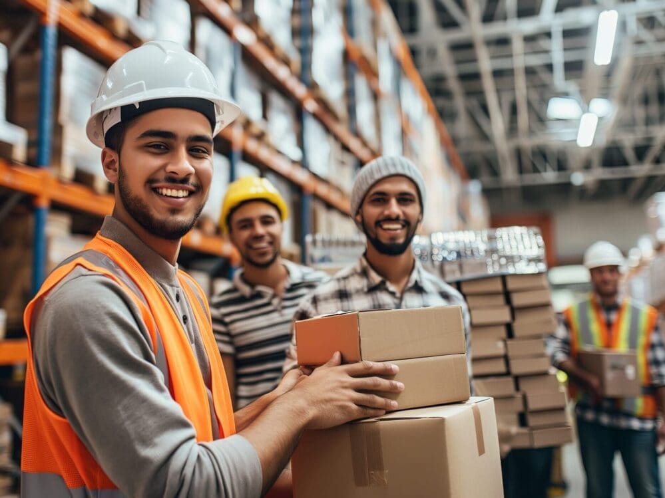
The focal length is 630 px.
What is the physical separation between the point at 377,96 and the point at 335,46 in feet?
5.95

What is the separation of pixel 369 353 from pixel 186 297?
0.50 meters

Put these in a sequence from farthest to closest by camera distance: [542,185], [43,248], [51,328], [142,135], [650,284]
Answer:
[542,185]
[650,284]
[43,248]
[142,135]
[51,328]

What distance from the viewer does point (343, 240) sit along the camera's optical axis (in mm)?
4418

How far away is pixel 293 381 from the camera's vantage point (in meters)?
1.77

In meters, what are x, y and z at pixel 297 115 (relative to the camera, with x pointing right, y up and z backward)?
(-0.34, 1.28, -6.06)

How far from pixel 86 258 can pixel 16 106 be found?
7.04 ft

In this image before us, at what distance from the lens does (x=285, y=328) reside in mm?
3238

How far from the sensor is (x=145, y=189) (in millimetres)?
1468

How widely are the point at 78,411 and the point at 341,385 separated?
0.60 meters

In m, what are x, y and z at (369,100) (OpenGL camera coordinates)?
(0.46, 1.85, -7.90)

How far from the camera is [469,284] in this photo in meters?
3.95

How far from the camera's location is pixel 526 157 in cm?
2365

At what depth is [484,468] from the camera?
5.49ft

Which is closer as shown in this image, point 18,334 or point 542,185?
point 18,334

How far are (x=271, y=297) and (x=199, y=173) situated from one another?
1848mm

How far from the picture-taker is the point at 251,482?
4.19 ft

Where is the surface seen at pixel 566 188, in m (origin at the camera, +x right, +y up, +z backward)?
(9.37, 2.43, -25.43)

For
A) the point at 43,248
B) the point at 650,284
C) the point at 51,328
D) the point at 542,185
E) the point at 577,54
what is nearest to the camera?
the point at 51,328

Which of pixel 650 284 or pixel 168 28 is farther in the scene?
pixel 650 284

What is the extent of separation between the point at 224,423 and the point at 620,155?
82.7 feet

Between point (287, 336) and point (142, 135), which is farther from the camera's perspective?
point (287, 336)

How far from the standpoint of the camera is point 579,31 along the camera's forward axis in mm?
15661
